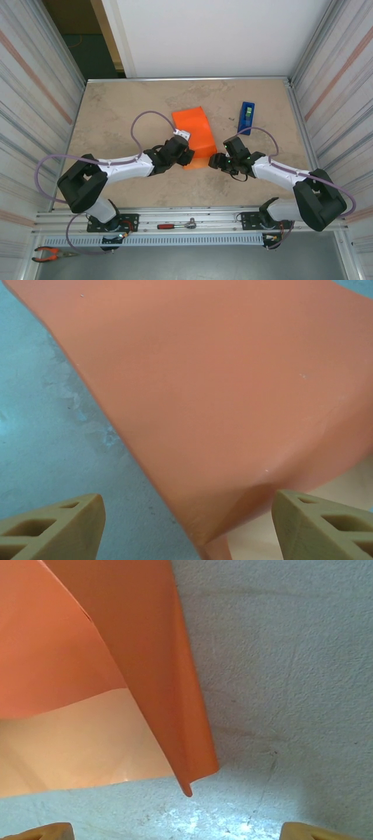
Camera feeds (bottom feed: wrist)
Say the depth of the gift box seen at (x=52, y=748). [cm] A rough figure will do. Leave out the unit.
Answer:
15
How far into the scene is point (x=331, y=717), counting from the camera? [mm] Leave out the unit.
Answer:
96
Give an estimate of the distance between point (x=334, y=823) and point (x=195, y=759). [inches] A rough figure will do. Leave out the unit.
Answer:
2
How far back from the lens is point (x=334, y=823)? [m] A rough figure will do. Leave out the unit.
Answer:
0.10
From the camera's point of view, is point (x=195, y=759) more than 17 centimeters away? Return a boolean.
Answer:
False
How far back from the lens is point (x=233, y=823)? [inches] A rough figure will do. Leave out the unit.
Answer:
4
